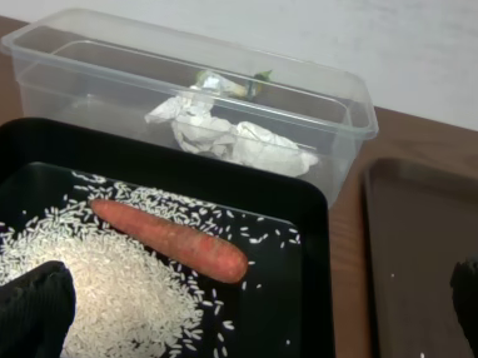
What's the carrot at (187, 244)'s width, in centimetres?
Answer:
It's about 2.2 cm across.
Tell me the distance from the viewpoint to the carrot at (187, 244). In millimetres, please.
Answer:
It's roughly 284 mm from the lens.
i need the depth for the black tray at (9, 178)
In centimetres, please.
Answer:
The depth is 33.4 cm.
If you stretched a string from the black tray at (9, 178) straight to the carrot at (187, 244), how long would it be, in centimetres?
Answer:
About 16.9 cm, straight-line.
